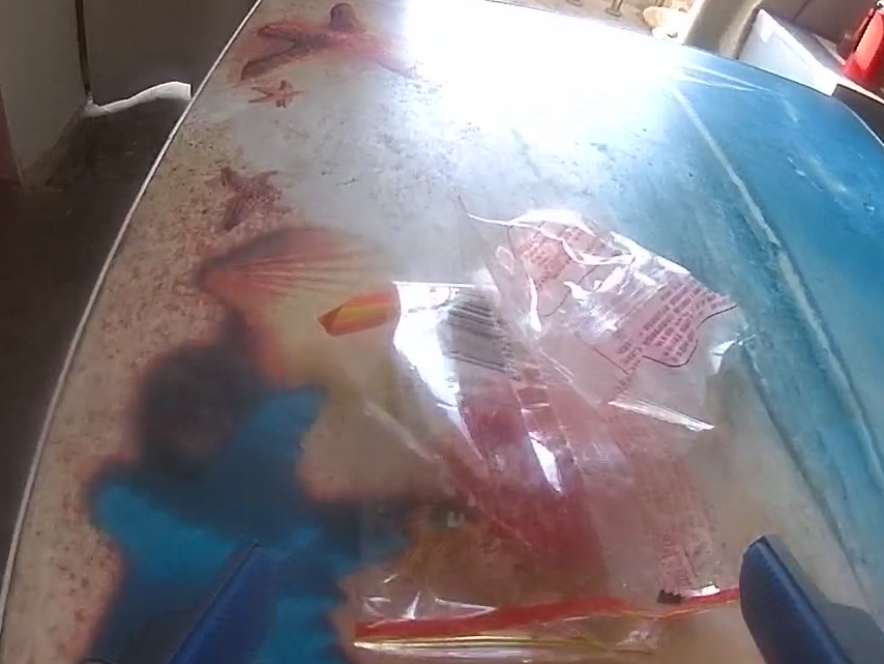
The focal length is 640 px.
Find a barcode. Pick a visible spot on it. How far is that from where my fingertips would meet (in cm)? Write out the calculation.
Where the fingertips would meet: at (511, 545), depth: about 13.1 cm
Barcode: at (469, 329), depth: about 23.8 cm
Ahead = object depth - fingertip depth = 23.8 - 13.1 = 10.7 cm
Right of the fingertips: about -1.6 cm
Down from the fingertips: about -5.3 cm
Total distance = sqrt(ahead^2 + right^2 + down^2) = sqrt(10.7^2 + (-1.6)^2 + (-5.3)^2) = 12.0 cm
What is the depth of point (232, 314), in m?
0.218
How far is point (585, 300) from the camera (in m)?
0.258
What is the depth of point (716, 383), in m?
0.257
